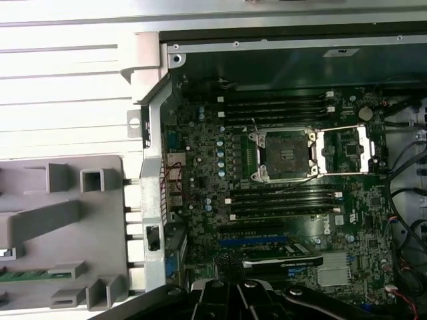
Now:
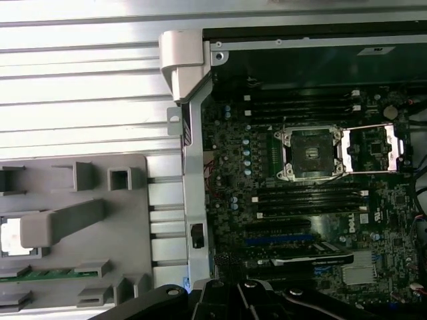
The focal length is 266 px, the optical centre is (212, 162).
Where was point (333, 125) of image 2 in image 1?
[308, 126]
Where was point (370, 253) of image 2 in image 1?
[345, 255]
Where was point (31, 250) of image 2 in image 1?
[5, 251]
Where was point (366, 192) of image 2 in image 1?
[340, 193]
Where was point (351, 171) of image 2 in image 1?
[325, 173]
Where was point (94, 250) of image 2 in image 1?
[69, 251]
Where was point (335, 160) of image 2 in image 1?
[310, 161]
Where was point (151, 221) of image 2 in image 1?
[126, 223]
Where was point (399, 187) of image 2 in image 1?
[374, 188]
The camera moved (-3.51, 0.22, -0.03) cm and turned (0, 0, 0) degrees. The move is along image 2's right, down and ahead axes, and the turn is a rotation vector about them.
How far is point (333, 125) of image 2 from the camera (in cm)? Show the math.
Same point in image 1: (308, 126)
Lens distortion: small
With the camera's turn undone = (308, 126) rotated by (0, 0, 0) degrees = (308, 126)
Shift in x = 308 - 333 = -25 px
Pixels from centre = 308 - 212 = 96 px
Depth = (focal length · move right - pixels from centre · move ahead) / shift = (266 · (-3.51) - 96 · (-0.03)) / (-25) = (-933.66 - (-2.88)) / (-25) = -930.78 / (-25) = 37.2 cm
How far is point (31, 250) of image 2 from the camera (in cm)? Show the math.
Same point in image 1: (5, 251)
Lens distortion: small
With the camera's turn undone = (5, 251) rotated by (0, 0, 0) degrees = (5, 251)
Shift in x = 5 - 31 = -26 px
Pixels from centre = 5 - 212 = -207 px
Depth = (focal length · move right - pixels from centre · move ahead) / shift = (266 · (-3.51) - (-207) · (-0.03)) / (-26) = (-933.66 - 6.21) / (-26) = -939.87 / (-26) = 36.1 cm
